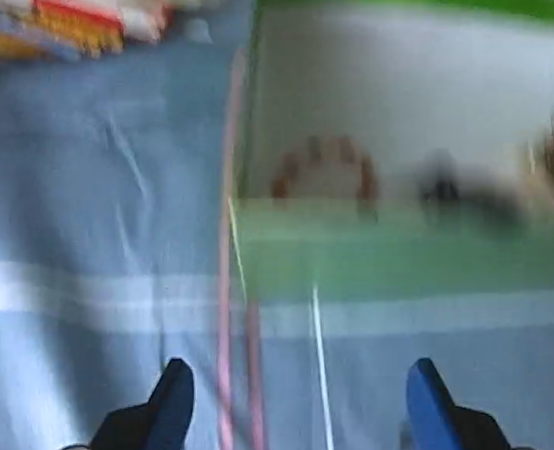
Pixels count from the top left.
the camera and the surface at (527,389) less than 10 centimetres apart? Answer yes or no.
No
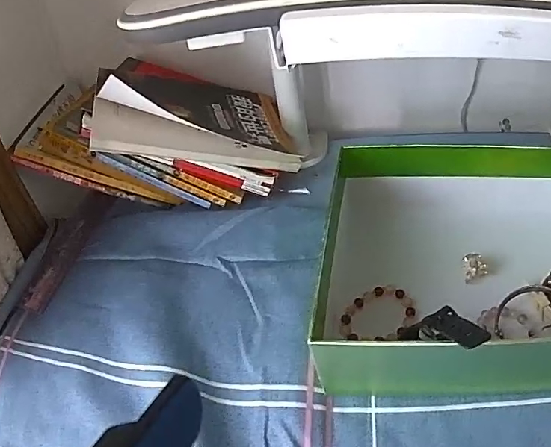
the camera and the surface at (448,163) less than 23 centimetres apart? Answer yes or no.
No
